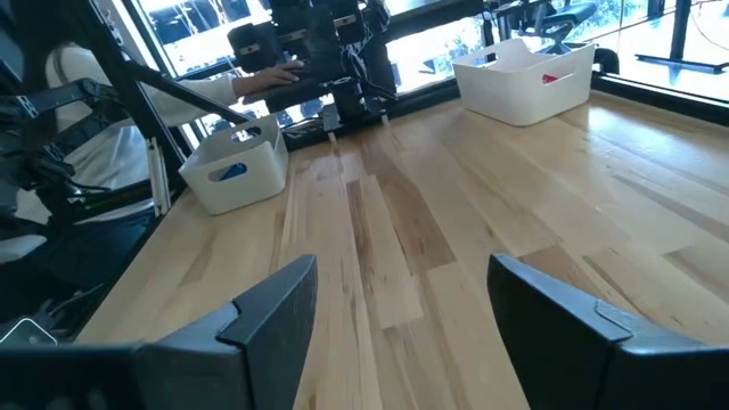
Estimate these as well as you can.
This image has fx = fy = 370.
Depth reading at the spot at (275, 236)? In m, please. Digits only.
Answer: 0.455
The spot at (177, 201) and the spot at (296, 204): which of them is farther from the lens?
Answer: spot at (177, 201)
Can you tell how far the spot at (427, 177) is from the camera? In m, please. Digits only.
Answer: 0.471
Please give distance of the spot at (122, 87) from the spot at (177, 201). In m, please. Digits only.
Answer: 0.212
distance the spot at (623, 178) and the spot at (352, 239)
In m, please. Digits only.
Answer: 0.277
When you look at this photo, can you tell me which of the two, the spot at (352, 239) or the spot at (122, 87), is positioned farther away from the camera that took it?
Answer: spot at (122, 87)
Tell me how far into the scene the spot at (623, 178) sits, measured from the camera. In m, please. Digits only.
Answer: 0.356
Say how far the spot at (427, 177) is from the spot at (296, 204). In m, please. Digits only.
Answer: 0.185
